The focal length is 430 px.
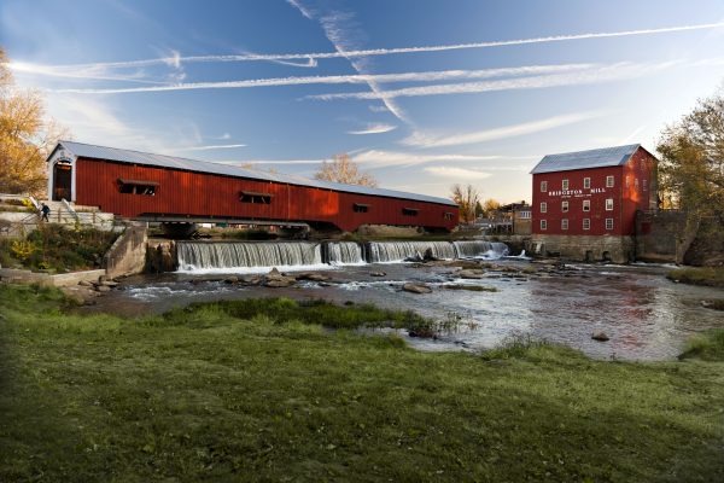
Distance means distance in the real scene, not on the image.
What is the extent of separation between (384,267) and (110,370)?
26.6 m

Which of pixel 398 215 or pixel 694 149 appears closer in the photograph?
pixel 694 149

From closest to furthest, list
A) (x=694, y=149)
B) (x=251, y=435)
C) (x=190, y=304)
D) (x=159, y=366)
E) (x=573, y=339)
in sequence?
1. (x=251, y=435)
2. (x=159, y=366)
3. (x=573, y=339)
4. (x=190, y=304)
5. (x=694, y=149)

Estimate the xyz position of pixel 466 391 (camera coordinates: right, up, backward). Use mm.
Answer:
(1476, -2125, -6066)

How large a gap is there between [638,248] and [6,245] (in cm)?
4956

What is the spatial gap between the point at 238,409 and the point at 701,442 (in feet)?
17.2

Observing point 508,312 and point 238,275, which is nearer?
point 508,312

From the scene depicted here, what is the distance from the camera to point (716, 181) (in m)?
28.2

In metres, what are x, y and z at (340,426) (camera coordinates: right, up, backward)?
(-0.23, -2.05, -4.74)

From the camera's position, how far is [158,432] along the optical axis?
437cm

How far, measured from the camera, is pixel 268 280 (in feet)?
70.3

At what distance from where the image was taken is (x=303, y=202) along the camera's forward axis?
40500 mm

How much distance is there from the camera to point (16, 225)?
65.2 feet

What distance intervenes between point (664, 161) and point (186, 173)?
35.7 meters

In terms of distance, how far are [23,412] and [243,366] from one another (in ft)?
9.56

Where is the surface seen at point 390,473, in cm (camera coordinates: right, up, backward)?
(25, -206, -381)

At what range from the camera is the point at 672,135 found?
1248 inches

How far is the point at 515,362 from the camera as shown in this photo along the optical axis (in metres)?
8.26

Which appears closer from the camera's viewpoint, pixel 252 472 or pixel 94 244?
pixel 252 472

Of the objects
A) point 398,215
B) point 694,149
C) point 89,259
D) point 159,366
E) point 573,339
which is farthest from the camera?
point 398,215

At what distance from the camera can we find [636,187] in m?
44.3

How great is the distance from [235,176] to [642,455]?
34.1 meters

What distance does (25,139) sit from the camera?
1597 inches
